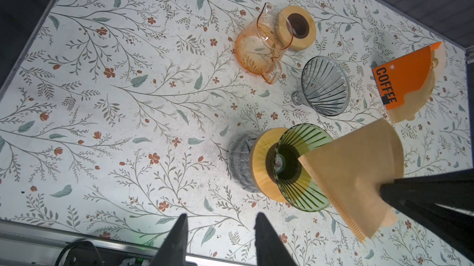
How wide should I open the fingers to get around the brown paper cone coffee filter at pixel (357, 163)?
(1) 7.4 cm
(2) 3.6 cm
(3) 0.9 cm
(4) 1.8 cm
1

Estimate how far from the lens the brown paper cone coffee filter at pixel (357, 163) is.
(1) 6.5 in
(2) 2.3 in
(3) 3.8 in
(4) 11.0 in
1

